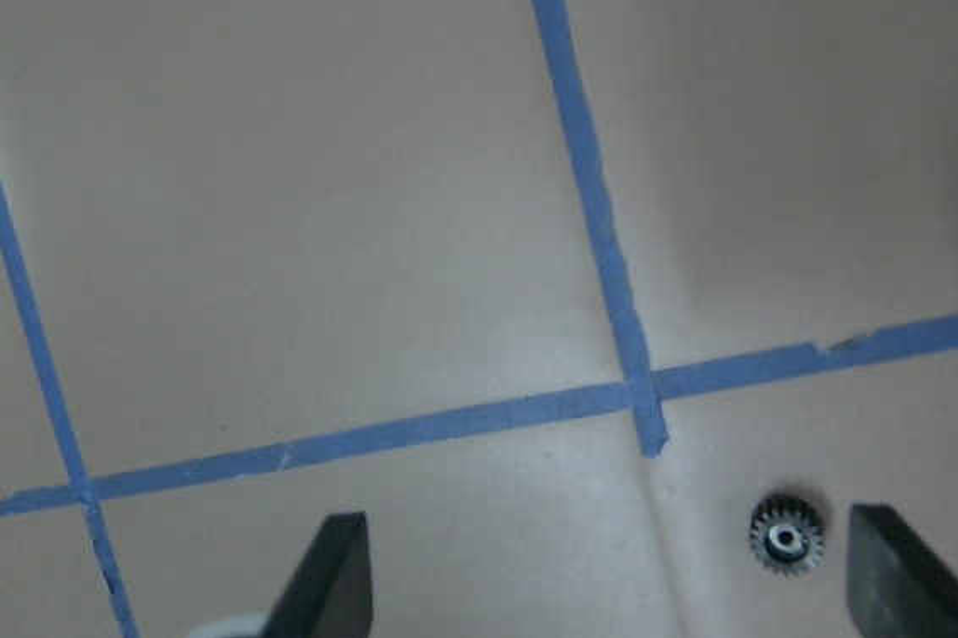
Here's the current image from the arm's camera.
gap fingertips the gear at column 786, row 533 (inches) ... 4.2
